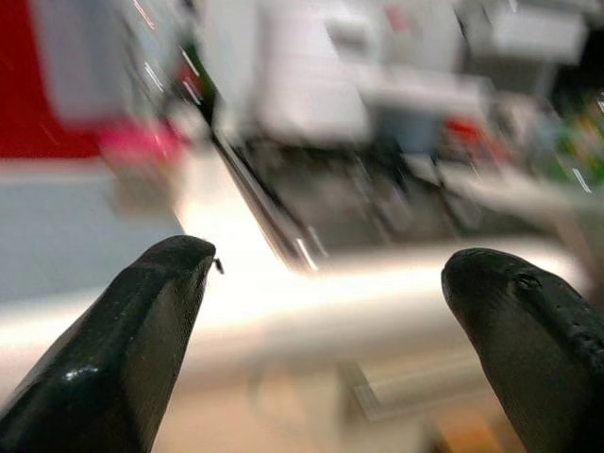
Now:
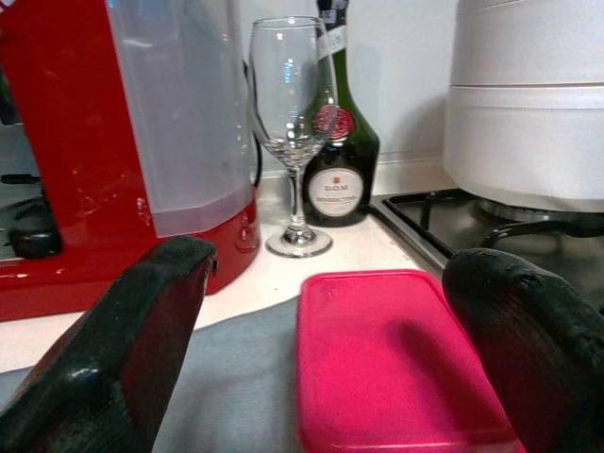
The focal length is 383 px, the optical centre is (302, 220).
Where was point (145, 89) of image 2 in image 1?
[72, 22]
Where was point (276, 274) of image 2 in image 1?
hidden
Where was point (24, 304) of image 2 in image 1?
out of view
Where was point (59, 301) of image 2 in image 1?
[15, 137]
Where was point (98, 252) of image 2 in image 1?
[40, 111]
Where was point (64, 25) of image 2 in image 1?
out of view
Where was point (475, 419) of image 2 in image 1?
moved
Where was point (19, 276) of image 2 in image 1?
out of view
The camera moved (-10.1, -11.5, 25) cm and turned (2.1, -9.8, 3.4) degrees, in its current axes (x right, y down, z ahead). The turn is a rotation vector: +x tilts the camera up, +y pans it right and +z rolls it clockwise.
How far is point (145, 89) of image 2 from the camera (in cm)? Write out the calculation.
Same point in image 1: (72, 22)
Lens distortion: small
Corrected for the turn = (72, 22) rotated by (-2.1, 9.8, -3.4) degrees = (147, 65)
Disparity in y = 65 - 89 = -24 px
Pixels from centre = 65 - 220 = -155 px
Depth = (focal length * move down - pixels from centre * move ahead) / disparity = (383 * (-11.5) - (-155) * 25) / (-24) = (-4404.5 - (-3875)) / (-24) = -529.5 / (-24) = 22.1 cm
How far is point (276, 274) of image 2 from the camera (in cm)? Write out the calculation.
Same point in image 1: hidden, so can't triangulate
Depth by eye ≈ 30.7 cm
